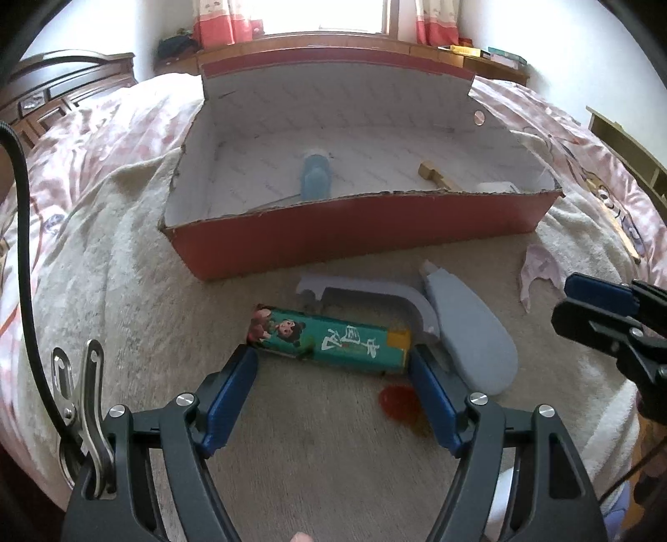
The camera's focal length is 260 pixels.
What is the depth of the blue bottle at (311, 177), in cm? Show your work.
Actual span ~ 1.9 cm
Edge pixels: (300, 177), (332, 178)
Span in the image = sqrt((332 - 300)**2 + (178 - 177)**2) = 32 px
Distance from the camera = focal length * actual span / span in the image = 260 * 1.9 / 32 = 15.4 cm
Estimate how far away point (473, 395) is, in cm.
7.4
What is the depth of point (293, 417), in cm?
10.7
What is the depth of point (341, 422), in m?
0.107
